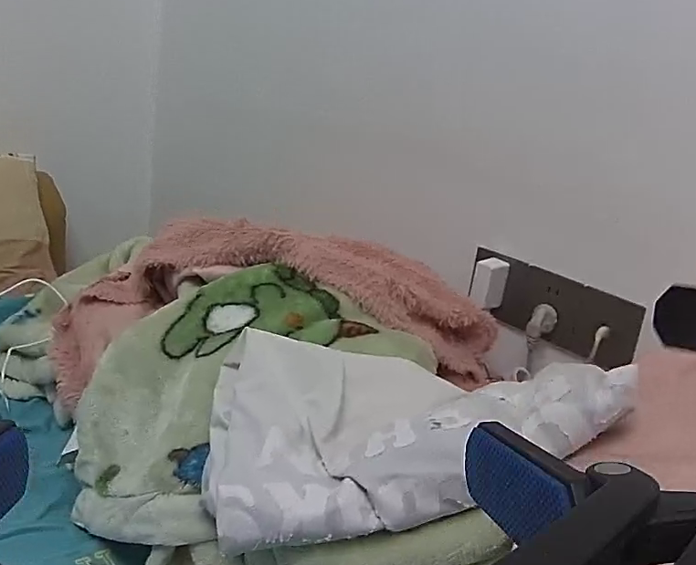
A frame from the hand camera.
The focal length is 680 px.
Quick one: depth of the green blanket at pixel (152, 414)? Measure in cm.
Approximately 63.5 centimeters.

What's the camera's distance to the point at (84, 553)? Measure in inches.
24.6 inches or so.

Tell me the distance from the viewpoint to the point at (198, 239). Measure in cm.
Its depth is about 80.4 centimeters.

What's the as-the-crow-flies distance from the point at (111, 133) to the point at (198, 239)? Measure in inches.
About 33.1 inches.

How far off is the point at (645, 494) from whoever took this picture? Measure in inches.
It's roughly 3.6 inches from the lens.

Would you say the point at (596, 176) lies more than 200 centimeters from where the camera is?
no

